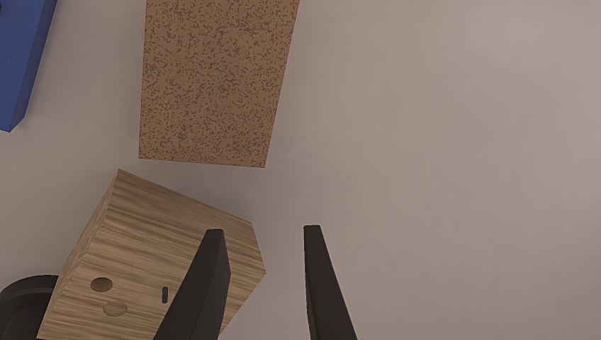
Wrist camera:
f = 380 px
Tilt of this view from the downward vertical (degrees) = 33
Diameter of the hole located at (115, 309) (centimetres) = 1.8
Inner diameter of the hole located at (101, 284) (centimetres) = 1.6
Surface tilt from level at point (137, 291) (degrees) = 0
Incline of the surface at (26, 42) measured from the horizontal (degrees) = 0
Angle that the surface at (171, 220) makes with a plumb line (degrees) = 0
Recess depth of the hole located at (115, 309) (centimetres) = 0.4
